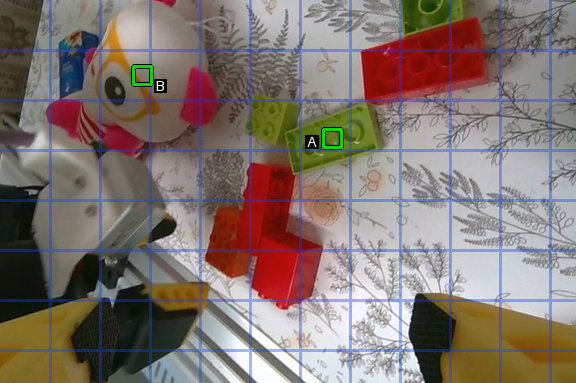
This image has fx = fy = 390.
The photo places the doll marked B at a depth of 28.8cm.
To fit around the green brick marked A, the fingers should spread 3.2cm.
